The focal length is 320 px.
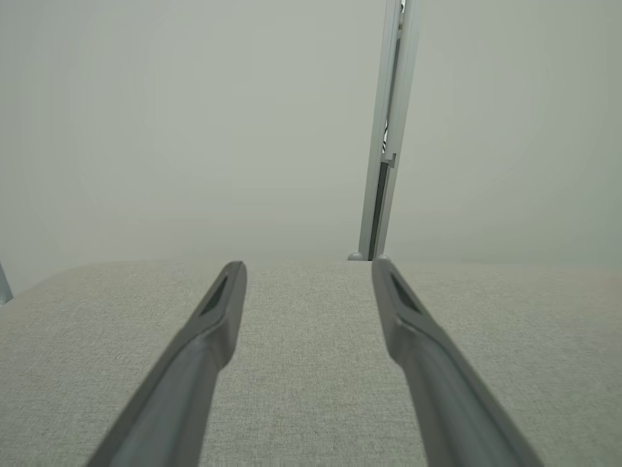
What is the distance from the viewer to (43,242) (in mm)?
807

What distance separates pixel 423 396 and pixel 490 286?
0.446 meters

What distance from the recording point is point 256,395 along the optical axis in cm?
25.3

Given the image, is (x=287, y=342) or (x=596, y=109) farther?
(x=596, y=109)

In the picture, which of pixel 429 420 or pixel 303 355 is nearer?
pixel 429 420

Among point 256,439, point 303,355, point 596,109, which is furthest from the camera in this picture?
point 596,109

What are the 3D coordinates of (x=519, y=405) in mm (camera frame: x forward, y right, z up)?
(249, 173, -142)

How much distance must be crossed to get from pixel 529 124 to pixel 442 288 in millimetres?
577

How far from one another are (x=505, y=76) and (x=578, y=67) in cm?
17.6

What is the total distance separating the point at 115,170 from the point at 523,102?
3.175ft

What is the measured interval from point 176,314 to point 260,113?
1.722 feet

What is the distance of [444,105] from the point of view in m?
0.734

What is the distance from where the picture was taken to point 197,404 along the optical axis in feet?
0.207

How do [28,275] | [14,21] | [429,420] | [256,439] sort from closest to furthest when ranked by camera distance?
[429,420] → [256,439] → [14,21] → [28,275]

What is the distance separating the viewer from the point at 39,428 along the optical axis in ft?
0.727

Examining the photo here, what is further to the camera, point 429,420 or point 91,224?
point 91,224

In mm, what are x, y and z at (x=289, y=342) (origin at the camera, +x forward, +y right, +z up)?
(311, -20, -108)

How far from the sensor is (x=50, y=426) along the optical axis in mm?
223

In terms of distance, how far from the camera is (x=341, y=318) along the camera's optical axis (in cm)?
35.2

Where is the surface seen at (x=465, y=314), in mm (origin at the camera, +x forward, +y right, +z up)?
(367, 183, -95)

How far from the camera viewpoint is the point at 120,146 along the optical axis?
0.739 m

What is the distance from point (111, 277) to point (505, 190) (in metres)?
0.877

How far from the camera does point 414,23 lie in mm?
680
